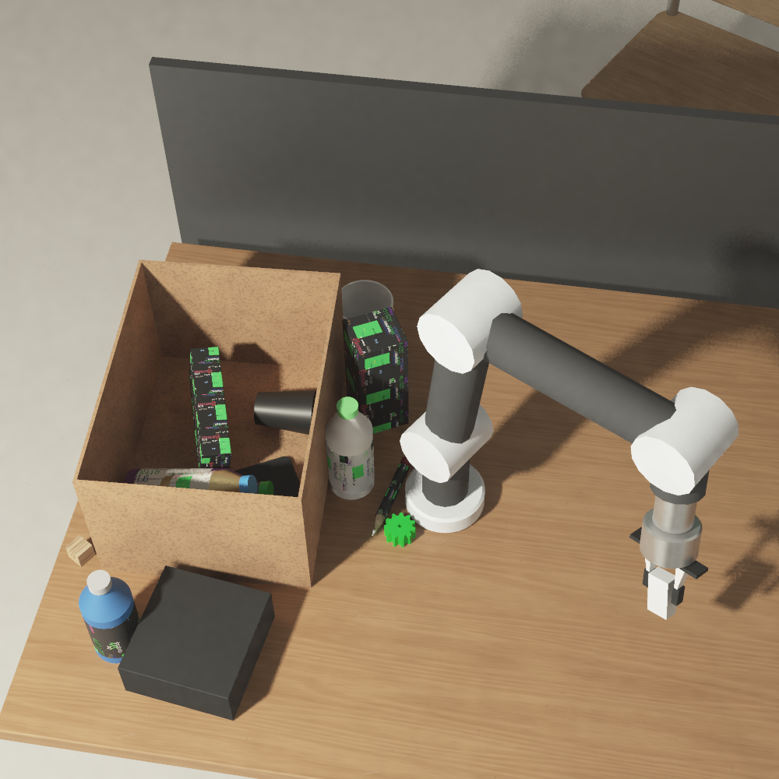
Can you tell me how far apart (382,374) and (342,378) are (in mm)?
153

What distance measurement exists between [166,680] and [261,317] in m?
0.589

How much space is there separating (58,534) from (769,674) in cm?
168.0

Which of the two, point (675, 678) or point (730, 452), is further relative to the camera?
point (730, 452)

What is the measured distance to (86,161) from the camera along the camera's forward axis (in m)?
3.729

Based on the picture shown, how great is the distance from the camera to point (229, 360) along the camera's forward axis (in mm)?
2188

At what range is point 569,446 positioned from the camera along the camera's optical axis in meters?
2.080

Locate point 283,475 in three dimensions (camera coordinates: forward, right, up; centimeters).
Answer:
(204.1, -15.7, -12.8)

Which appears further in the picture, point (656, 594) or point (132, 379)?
point (132, 379)

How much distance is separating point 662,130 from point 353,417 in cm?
66.2

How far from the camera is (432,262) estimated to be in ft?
7.869

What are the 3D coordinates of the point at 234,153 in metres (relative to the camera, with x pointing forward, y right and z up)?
(2.271, -0.255, 0.390)

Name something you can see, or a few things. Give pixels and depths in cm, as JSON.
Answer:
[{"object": "box", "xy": [209, 409], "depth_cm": 199.6}, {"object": "block", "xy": [660, 593], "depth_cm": 175.8}]

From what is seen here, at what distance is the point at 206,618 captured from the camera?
72.12 inches

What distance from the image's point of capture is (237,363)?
2187mm

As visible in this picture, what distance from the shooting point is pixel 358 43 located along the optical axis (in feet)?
13.227

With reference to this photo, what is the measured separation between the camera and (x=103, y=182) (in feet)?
12.063

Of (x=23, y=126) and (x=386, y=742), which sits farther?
(x=23, y=126)
